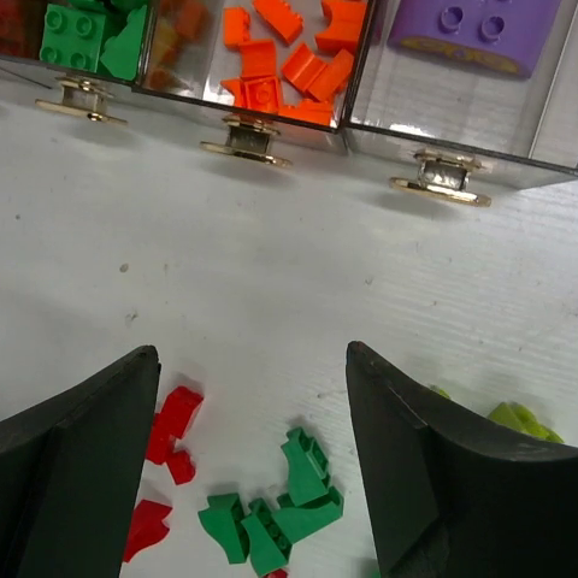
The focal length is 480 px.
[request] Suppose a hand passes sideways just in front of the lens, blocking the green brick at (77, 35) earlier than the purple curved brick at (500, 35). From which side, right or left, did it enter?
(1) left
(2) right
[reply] (1)
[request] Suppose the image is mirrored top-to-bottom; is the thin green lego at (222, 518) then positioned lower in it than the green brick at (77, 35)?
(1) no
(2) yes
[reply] (1)
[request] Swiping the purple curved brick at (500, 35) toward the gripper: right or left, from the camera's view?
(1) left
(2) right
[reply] (1)
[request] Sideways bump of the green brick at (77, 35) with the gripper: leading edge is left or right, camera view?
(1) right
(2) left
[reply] (2)
